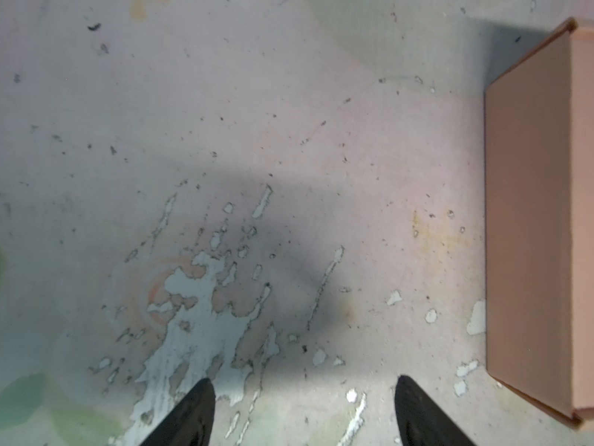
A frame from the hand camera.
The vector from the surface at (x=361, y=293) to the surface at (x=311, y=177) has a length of 2.4 in.
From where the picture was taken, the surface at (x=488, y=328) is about 5.2 in away.
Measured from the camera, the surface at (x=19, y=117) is 4.6 in away.
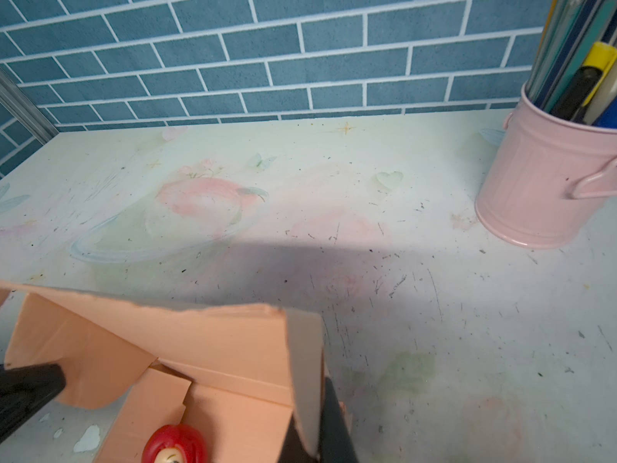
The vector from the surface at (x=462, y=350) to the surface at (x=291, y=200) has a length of 9.6 in.
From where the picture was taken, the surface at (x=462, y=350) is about 8.2 in away.
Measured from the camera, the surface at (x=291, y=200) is 13.8 in away.
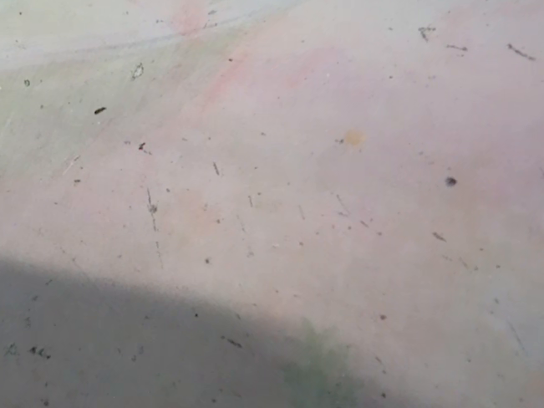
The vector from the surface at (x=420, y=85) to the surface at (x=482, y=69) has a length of 0.9 in.
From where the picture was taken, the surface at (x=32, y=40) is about 9.4 in away.
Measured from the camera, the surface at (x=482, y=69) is 9.5 in away.
